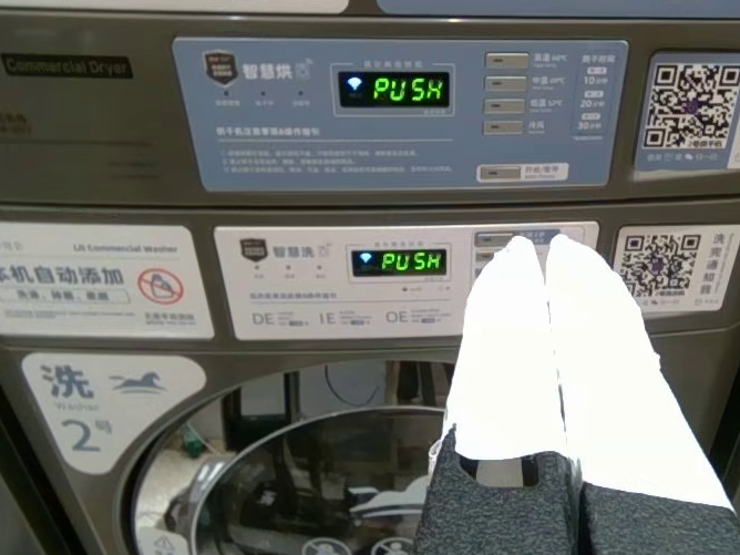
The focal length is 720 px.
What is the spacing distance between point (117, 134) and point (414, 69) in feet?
0.644

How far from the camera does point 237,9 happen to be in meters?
0.443

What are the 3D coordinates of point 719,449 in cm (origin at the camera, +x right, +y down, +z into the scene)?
(38.0, 18.8, 74.2)

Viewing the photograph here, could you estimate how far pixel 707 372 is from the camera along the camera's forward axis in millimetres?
618

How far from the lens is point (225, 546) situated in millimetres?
779

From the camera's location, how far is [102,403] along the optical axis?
0.656 m

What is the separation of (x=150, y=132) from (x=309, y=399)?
264 mm

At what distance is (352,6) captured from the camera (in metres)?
0.437

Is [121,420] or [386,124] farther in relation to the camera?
[121,420]

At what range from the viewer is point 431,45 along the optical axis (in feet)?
1.464

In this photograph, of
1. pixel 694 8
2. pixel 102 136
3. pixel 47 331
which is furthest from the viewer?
pixel 47 331

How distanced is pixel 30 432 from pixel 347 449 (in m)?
0.279

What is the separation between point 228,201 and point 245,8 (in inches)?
5.24

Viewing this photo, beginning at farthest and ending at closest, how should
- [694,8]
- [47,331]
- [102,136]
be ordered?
[47,331] > [102,136] > [694,8]

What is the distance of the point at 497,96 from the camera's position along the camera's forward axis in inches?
18.20

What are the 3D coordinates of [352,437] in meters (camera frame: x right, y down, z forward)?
(-0.014, 0.148, 0.684)

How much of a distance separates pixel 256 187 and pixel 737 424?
53.5 centimetres

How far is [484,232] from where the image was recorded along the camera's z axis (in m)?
0.525

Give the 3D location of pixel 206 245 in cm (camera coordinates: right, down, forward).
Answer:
(-11.4, -2.3, 54.7)

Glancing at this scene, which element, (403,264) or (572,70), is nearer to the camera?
(572,70)

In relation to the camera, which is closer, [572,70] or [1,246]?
[572,70]

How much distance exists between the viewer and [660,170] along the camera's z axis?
495mm

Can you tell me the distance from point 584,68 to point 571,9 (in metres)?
0.038
